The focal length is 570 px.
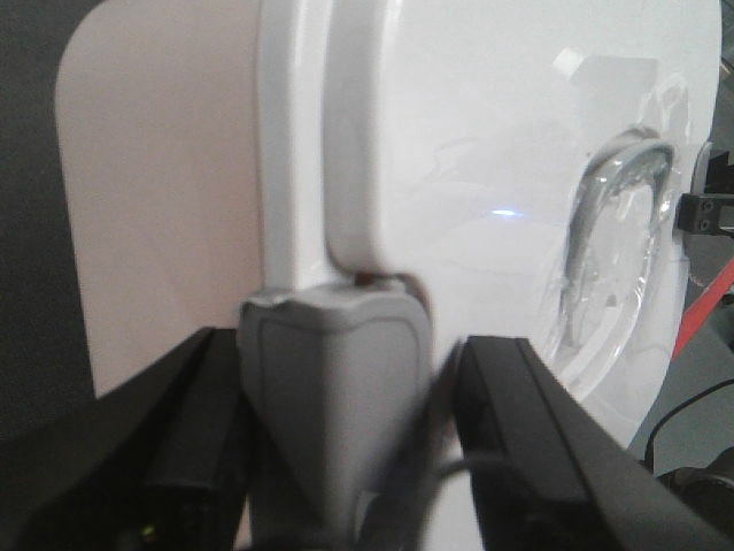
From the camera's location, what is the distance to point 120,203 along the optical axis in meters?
0.112

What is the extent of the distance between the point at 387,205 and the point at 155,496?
0.054m

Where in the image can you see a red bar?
(705,301)

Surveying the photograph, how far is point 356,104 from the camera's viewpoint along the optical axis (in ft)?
0.283

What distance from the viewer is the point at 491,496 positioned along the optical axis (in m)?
0.087

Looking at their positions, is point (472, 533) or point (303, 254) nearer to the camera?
point (303, 254)

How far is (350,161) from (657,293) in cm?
23.4

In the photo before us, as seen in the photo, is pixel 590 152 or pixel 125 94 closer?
pixel 125 94

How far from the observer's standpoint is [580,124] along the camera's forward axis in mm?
149

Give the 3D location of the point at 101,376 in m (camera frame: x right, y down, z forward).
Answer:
(-0.064, 0.024, 0.137)

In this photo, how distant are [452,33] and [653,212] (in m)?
0.166

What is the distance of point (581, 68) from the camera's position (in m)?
0.140

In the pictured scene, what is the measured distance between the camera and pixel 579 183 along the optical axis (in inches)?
6.30

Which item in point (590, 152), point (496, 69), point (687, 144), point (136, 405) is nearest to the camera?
point (136, 405)

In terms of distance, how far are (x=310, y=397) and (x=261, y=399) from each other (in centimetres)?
1.1

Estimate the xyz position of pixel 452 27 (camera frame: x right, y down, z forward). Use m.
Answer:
(0.015, -0.043, 0.097)

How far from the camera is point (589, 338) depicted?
21.5 centimetres

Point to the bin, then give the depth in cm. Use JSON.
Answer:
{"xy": [460, 150], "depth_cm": 10.8}

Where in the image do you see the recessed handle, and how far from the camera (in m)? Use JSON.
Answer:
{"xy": [615, 253], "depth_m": 0.203}

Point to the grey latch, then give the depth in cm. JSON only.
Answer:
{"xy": [332, 379], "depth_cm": 8.6}

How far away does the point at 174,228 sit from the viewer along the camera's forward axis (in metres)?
0.106
